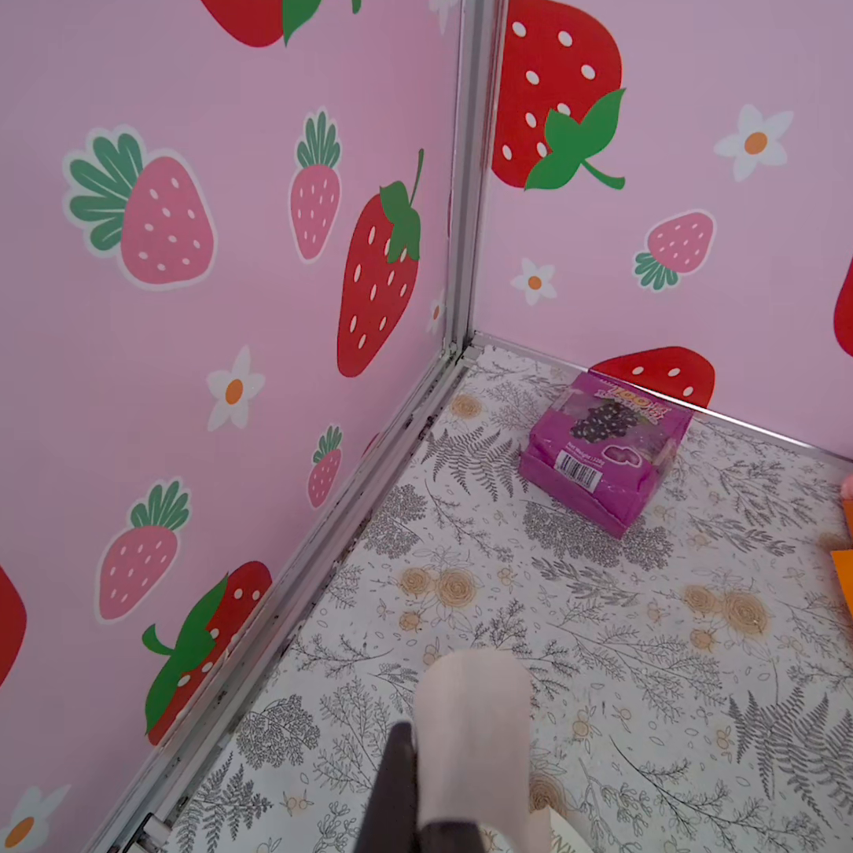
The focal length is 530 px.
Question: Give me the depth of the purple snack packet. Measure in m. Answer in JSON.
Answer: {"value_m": 0.540}

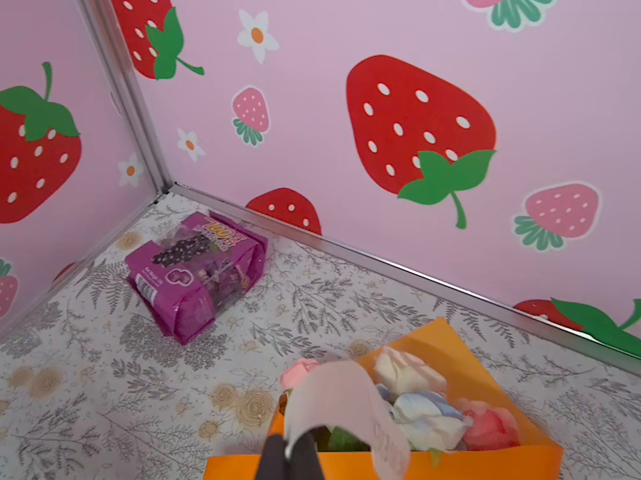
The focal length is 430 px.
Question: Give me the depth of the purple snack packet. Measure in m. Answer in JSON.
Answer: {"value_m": 0.559}

